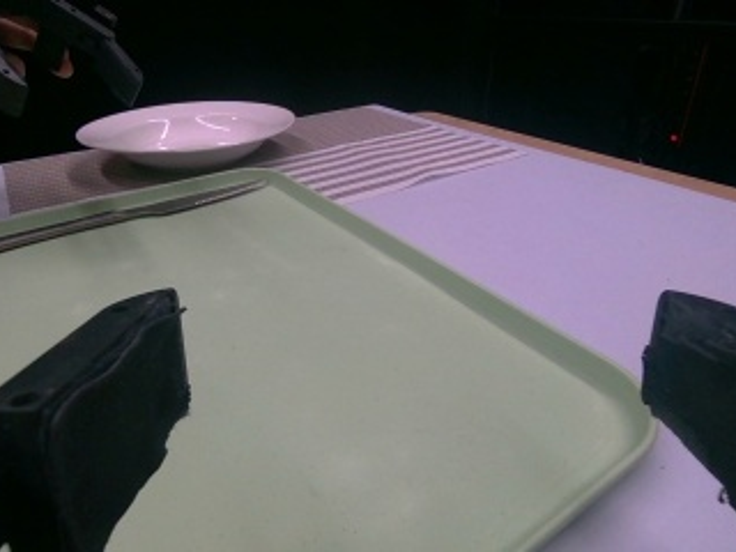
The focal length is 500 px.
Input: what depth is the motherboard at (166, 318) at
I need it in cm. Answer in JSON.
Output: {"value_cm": null}
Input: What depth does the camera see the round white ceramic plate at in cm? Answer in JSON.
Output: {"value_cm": 57.8}
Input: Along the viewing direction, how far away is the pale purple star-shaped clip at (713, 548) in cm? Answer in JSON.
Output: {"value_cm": null}
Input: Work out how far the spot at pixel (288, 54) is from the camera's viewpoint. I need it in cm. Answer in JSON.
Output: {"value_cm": 84.1}
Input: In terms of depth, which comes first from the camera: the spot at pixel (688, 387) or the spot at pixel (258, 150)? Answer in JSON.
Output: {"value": "spot at pixel (688, 387)"}
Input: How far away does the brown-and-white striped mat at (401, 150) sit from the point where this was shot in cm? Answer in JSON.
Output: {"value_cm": 54.0}
